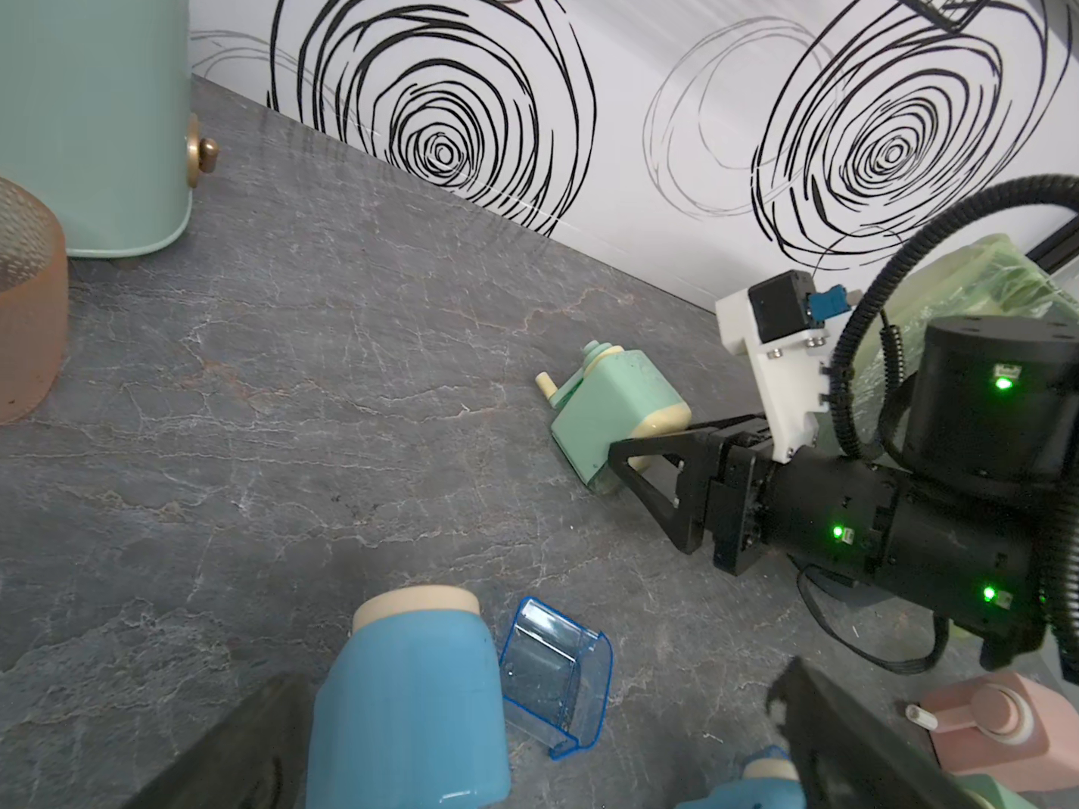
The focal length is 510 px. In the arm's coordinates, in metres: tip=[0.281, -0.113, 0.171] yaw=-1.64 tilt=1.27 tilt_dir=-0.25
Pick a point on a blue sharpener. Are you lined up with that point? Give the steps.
Blue sharpener: pixel (406, 701)
Spot straight below the gripper: (395, 774)
Error right in the image ≈ 0.000 m
Error up in the image ≈ 0.018 m
Image right, in the arm's axes = (cos(yaw), sin(yaw)) = (cos(-1.64), sin(-1.64)) = (-0.069, -0.998)
Image up, in the arm's axes = (-sin(yaw), cos(yaw)) = (0.998, -0.069)
Move = error right * image right + error up * image up = 0.000 * (-0.069, -0.998) + 0.018 * (0.998, -0.069) = (0.018, -0.001) m
Goal = tip + move = (0.281, -0.113) + (0.018, -0.001) = (0.299, -0.114) m
Distance to move = sqrt(0.018^2 + (-0.001)^2) = 0.018 m
Lined up (within 0.02 m)? 0.018 < 0.02, so yes
